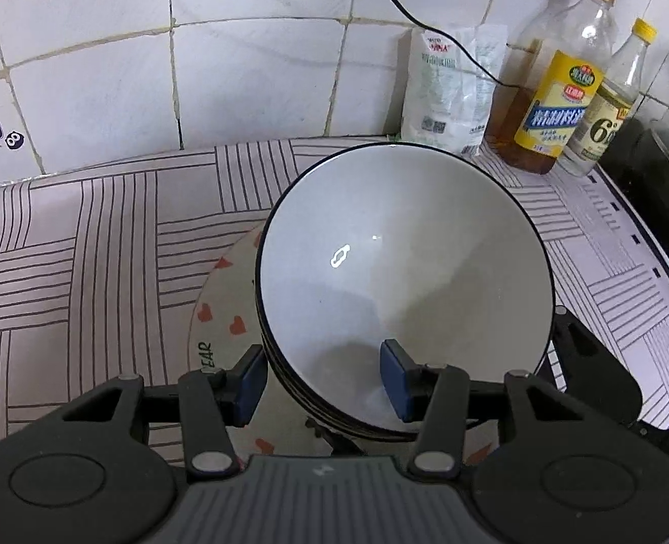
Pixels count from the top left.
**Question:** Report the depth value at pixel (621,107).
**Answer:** About 34.1 cm

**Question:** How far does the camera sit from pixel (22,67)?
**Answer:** About 19.6 cm

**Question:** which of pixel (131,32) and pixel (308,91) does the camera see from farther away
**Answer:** Pixel (308,91)

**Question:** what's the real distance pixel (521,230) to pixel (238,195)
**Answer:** About 22.6 cm

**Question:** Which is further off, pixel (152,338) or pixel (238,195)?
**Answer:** Pixel (238,195)

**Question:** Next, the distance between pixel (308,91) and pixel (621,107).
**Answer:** About 38.7 cm

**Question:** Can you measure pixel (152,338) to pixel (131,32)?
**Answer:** About 23.4 cm

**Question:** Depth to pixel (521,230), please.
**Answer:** About 16.1 cm

